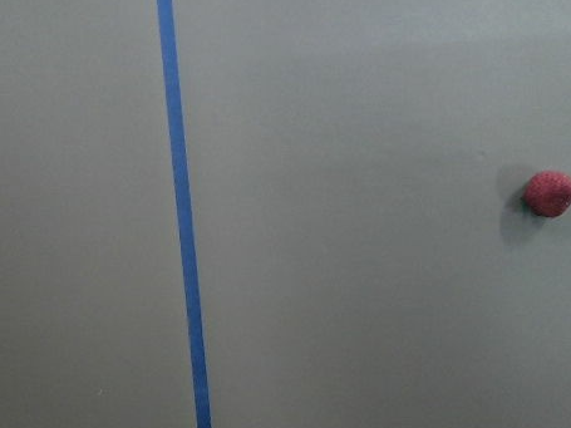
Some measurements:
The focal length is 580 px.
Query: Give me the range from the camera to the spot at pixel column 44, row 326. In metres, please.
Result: ~0.367 metres
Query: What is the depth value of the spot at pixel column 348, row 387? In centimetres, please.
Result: ~39.3 centimetres
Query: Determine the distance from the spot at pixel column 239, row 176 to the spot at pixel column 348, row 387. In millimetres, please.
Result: ~160 millimetres
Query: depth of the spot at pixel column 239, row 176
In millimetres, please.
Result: ~386 millimetres
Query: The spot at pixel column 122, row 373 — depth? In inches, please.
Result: ~14.7 inches
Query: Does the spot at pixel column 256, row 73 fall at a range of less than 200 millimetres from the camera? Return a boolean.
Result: false
